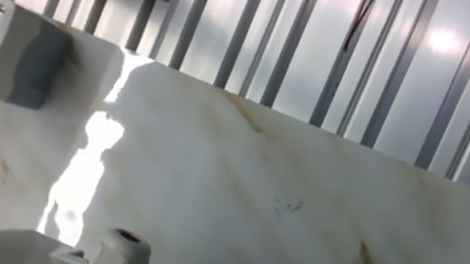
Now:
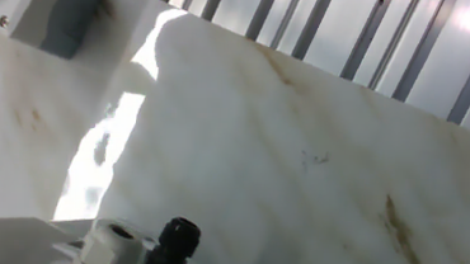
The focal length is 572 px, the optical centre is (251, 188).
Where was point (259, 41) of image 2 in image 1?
[228, 89]
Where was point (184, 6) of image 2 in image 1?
[152, 55]
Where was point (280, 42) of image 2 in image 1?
[248, 90]
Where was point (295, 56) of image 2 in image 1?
[264, 104]
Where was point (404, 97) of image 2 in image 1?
[372, 143]
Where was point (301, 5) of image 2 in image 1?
[268, 54]
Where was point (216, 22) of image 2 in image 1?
[184, 70]
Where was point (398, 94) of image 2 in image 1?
[366, 140]
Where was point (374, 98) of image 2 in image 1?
[343, 145]
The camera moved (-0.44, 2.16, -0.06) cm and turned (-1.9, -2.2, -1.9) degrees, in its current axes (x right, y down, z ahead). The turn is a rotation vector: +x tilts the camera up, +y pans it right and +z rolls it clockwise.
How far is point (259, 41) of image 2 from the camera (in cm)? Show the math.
In image 1: (228, 89)
Lens distortion: small
With the camera's turn undone = (228, 89) rotated by (1.9, 2.2, 1.9) degrees = (254, 69)
Parallax in y = 69 - 41 = 28 px
Pixels from centre = 69 - 188 = -119 px
Depth = (focal length · move down - pixels from centre · move ahead) / parallax = (572 · 2.16 - (-119) · (-0.06)) / 28 = (1235.52 - 7.14) / 28 = 1228.38 / 28 = 43.9 cm
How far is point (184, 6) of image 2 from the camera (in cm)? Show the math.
In image 1: (152, 55)
Lens distortion: small
With the camera's turn undone = (152, 55) rotated by (1.9, 2.2, 1.9) degrees = (179, 33)
Parallax in y = 33 - 6 = 27 px
Pixels from centre = 33 - 188 = -155 px
Depth = (focal length · move down - pixels from centre · move ahead) / parallax = (572 · 2.16 - (-155) · (-0.06)) / 27 = (1235.52 - 9.3) / 27 = 1226.22 / 27 = 45.4 cm
